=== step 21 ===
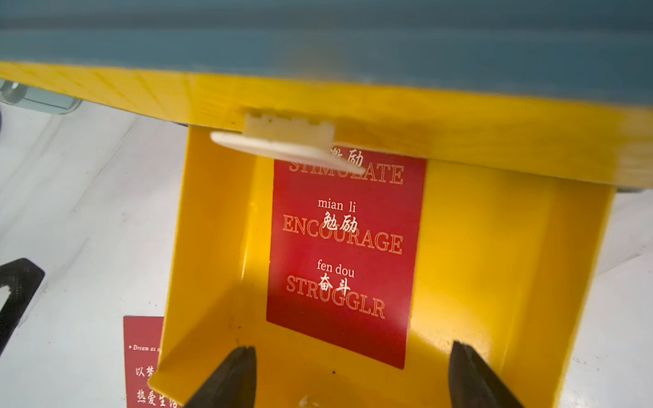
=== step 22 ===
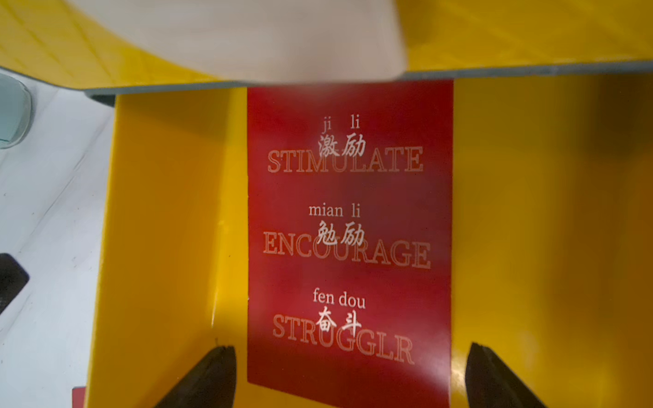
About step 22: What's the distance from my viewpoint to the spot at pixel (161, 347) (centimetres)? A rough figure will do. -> That's 15 centimetres.
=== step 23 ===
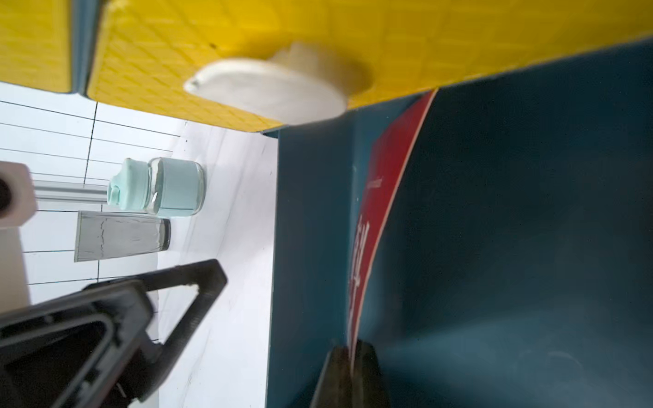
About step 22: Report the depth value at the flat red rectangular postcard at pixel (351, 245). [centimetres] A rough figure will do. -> Approximately 14 centimetres.
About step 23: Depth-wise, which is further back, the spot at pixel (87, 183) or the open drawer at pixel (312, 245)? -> It's the spot at pixel (87, 183).
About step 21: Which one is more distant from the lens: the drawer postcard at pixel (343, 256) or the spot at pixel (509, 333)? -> The drawer postcard at pixel (343, 256) lies farther out.
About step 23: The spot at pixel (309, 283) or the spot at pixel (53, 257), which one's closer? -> The spot at pixel (309, 283).
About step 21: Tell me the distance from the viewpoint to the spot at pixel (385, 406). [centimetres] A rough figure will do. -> About 18 centimetres.
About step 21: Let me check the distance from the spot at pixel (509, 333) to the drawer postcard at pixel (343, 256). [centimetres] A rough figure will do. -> Around 10 centimetres, point to point.
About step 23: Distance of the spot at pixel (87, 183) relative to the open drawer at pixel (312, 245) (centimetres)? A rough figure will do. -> ~74 centimetres
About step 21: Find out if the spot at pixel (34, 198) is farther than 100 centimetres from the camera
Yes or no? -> no
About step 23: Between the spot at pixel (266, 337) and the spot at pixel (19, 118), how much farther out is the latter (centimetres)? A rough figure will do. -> Around 21 centimetres, I think.
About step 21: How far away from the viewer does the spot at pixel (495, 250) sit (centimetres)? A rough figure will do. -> It's roughly 16 centimetres from the lens.
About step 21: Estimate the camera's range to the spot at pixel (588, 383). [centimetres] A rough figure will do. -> Maybe 21 centimetres.
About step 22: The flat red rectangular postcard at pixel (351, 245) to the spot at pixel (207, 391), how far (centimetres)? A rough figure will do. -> It comes to 8 centimetres.
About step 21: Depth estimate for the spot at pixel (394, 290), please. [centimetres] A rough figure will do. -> Roughly 18 centimetres.
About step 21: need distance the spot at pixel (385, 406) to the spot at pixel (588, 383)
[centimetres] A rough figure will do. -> They're about 15 centimetres apart.
